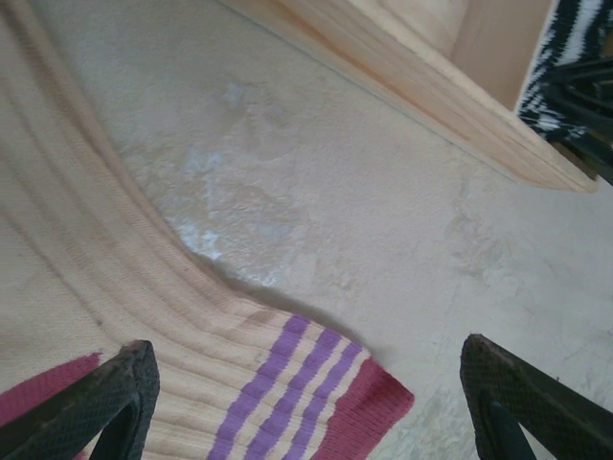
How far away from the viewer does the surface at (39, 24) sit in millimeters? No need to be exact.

115

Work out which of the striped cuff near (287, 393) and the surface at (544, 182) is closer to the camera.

striped cuff near (287, 393)

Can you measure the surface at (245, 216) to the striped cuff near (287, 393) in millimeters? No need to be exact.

93

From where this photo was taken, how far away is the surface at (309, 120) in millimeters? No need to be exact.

172

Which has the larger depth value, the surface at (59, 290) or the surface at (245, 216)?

surface at (245, 216)

